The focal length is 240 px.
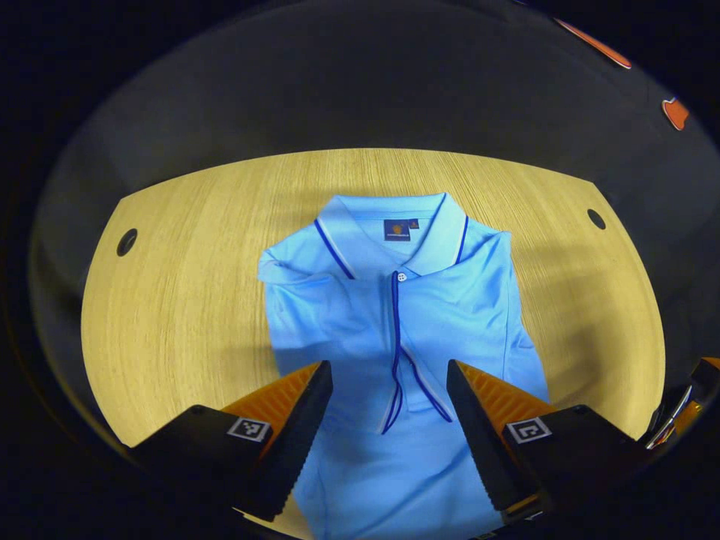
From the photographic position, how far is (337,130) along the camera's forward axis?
286mm

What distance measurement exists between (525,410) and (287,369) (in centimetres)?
17.6

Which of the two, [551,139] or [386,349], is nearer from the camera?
[386,349]

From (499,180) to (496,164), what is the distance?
48 mm

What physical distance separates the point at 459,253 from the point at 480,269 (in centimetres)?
2.9

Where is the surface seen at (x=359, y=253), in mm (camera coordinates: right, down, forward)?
(-1, -18, 232)

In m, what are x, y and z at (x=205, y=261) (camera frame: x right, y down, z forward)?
(-0.177, -0.011, 0.233)

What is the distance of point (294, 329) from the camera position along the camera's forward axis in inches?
7.80

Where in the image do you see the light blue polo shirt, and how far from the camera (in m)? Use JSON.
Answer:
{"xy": [392, 316], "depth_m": 0.199}

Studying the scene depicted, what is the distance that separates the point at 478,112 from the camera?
0.235 metres

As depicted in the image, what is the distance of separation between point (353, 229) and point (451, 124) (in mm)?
234

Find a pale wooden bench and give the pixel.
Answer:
(174,299)

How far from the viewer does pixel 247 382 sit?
0.175 metres

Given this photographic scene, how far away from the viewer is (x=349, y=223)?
0.810 ft

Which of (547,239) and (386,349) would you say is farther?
(547,239)

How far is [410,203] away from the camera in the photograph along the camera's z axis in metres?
0.250

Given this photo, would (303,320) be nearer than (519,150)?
Yes

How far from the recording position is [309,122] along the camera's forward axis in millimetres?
266

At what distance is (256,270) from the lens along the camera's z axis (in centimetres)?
22.6
